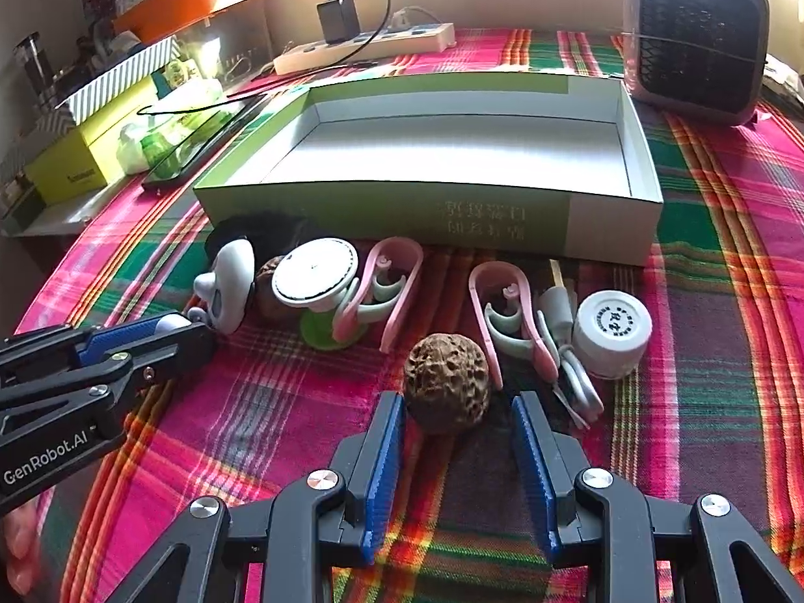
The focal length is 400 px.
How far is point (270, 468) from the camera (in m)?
0.123
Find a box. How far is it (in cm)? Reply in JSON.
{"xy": [506, 160], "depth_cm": 22.5}
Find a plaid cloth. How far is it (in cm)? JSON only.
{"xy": [780, 255], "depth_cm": 15.8}
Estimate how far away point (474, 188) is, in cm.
15.2
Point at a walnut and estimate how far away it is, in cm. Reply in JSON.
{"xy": [444, 372], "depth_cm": 11.3}
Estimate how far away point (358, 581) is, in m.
0.097
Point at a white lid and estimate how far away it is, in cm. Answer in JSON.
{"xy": [318, 269], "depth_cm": 13.9}
